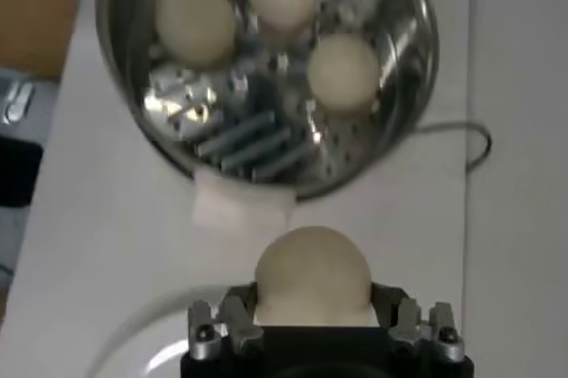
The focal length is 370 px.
Prompt: I'm about to grab the cream-white round bun at (343,65). How wide is it in inches? Return JSON.
Response: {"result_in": 2.8}

Prompt: Let me know the depth of the cream-white round bun at (343,65). Use inches. Return JSON.
Response: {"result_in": 13.7}

